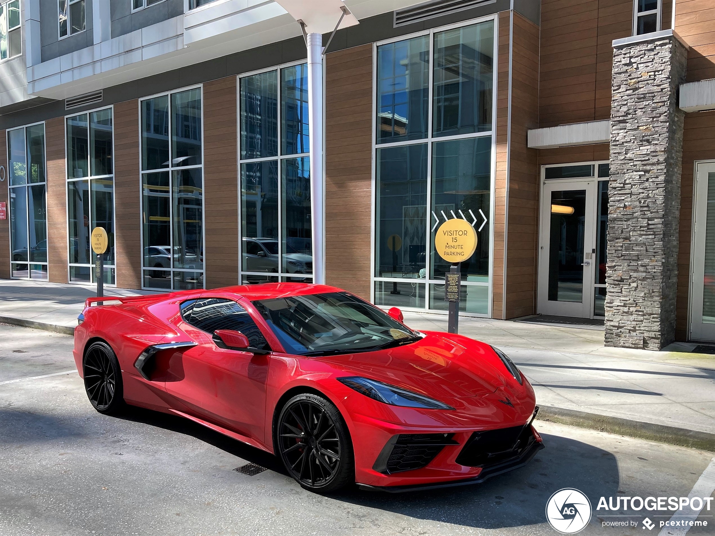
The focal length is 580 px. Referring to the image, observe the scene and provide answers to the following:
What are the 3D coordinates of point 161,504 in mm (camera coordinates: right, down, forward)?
(-1211, 1460, 3586)

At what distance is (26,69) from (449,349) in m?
19.5

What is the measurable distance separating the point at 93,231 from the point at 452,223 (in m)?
8.03

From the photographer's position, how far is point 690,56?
8609 mm

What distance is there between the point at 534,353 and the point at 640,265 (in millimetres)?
1972

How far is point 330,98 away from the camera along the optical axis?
42.4ft

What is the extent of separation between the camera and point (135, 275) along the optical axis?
1730 centimetres

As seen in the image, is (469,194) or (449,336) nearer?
(449,336)

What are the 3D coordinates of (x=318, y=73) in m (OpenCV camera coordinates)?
(-0.52, -2.62, 7.81)

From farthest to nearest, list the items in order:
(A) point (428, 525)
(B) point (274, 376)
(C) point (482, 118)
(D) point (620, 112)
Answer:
(C) point (482, 118), (D) point (620, 112), (B) point (274, 376), (A) point (428, 525)

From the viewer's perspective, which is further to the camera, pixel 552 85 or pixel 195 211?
pixel 195 211

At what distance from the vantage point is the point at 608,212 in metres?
8.82

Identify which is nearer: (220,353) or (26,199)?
(220,353)

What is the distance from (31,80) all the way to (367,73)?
12137 millimetres

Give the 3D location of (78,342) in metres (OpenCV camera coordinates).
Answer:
(-2.74, 0.73, 5.71)

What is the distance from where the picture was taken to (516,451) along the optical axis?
3.77 m

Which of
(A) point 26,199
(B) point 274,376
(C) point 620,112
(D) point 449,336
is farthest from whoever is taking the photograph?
(A) point 26,199

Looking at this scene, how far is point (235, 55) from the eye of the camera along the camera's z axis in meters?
14.8

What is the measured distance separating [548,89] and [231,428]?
9716 millimetres

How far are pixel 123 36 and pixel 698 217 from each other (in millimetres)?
14284

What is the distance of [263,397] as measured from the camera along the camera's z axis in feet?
13.3

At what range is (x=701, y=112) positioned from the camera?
878cm

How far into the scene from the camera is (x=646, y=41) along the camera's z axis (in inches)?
319
